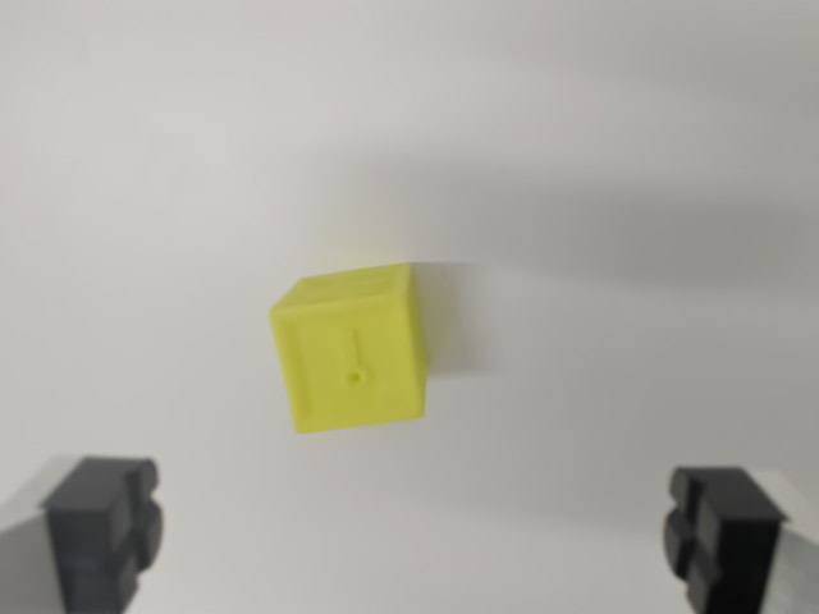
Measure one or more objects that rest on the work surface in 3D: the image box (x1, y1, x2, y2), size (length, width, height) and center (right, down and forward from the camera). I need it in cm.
- yellow cube: [270, 265, 426, 432]; [5.7, 5.6, 5.0]; [-2.2, 1.4, 28.2] cm

